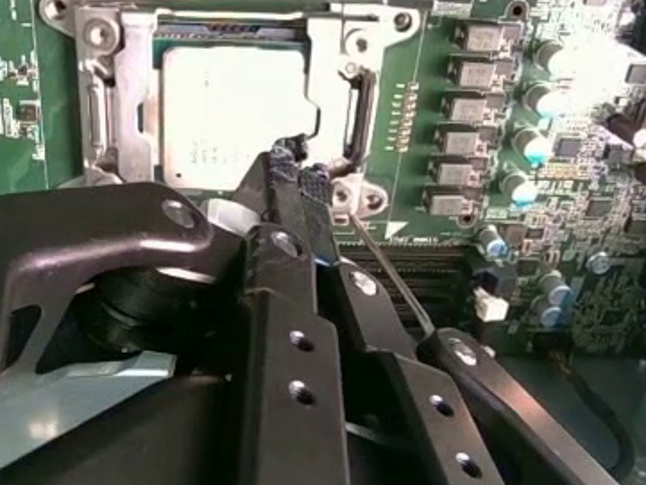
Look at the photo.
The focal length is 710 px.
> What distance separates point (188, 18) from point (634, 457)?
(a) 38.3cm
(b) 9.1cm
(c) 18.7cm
(c) 18.7cm
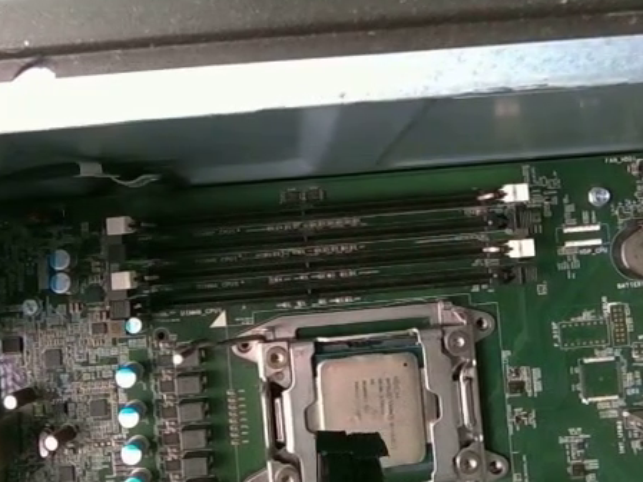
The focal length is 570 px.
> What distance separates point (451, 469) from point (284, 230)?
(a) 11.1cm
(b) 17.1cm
(a) 11.1cm
